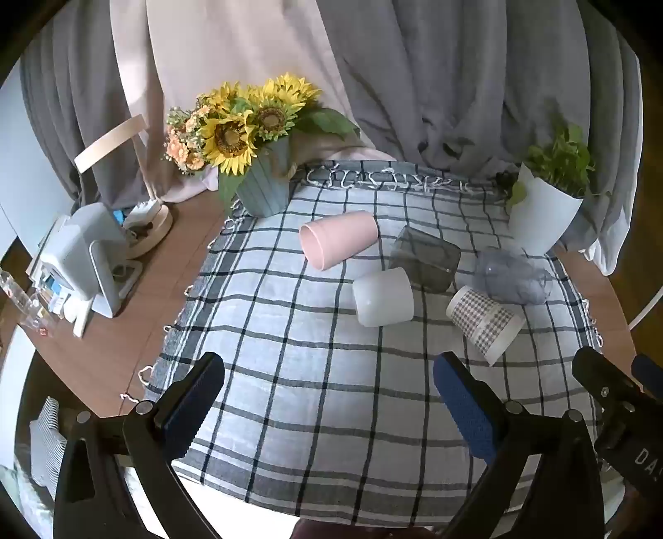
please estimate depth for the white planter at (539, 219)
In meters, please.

The camera is 0.326 meters from the white planter at (539, 219).

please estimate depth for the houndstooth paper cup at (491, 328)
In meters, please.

The camera is 0.242 meters from the houndstooth paper cup at (491, 328).

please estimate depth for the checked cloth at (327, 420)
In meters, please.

The camera is 0.251 meters from the checked cloth at (327, 420).

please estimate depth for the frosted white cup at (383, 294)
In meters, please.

The camera is 0.283 meters from the frosted white cup at (383, 294).

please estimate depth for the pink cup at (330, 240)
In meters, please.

The camera is 0.344 meters from the pink cup at (330, 240).

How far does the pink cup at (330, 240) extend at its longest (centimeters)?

around 12.0 centimeters

